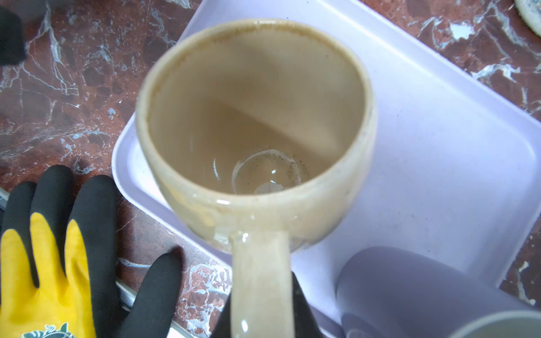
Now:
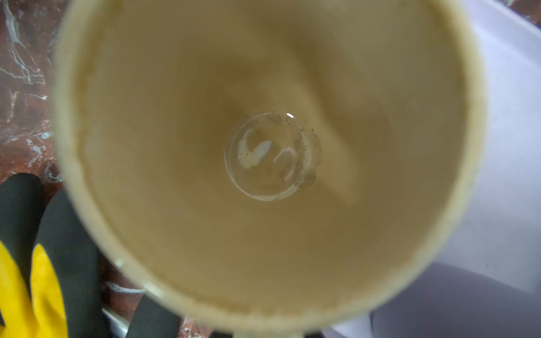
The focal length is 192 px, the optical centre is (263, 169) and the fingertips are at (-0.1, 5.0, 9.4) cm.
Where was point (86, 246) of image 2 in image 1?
[107, 223]
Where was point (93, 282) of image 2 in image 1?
[111, 253]
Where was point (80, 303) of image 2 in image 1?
[100, 269]
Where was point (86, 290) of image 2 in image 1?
[105, 260]
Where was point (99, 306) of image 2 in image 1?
[114, 276]
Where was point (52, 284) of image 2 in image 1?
[81, 251]
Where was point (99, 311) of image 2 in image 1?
[113, 280]
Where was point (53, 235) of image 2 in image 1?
[83, 213]
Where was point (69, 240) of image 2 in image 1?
[95, 218]
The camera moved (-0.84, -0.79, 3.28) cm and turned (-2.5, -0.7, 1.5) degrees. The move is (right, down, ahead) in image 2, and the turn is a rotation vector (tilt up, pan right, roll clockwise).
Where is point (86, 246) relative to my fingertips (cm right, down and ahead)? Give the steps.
In image 1: (107, 223)
Lens distortion: small
Without the rotation = (107, 223) rotated by (2.5, 0.7, -1.5) degrees = (114, 218)
Parallax in x = 114 - 86 = 28 px
Pixels from centre = 114 - 263 = -149 px
Depth = (focal length * move right - pixels from centre * move ahead) / parallax = (192 * (-0.84) - (-149) * 3.28) / 28 = (-161.28 - (-488.72)) / 28 = 327.44 / 28 = 11.7 cm
Right of the camera ≈ -10.8 cm
Down from the camera ≈ 4.4 cm
Offset = (right, down, depth) - fingertips = (-10.8, 4.4, 11.7) - (-0.1, 5.0, 9.4) = (-10.7, -0.6, 2.3) cm
Between the fingers? no
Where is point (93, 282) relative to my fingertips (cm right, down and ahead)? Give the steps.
In image 1: (111, 253)
Lens distortion: small
Without the rotation = (111, 253) rotated by (2.5, 0.7, -1.5) degrees = (120, 246)
Parallax in y = 246 - 282 = -36 px
Pixels from centre = 246 - 169 = 77 px
Depth = (focal length * move down - pixels from centre * move ahead) / parallax = (192 * (-0.79) - 77 * 3.28) / (-36) = (-151.68 - 252.56) / (-36) = -404.24 / (-36) = 11.2 cm
Right of the camera ≈ -9.9 cm
Down from the camera ≈ 6.2 cm
Offset = (right, down, depth) - fingertips = (-9.9, 6.2, 11.2) - (-0.1, 5.0, 9.4) = (-9.8, 1.2, 1.8) cm
Between the fingers? no
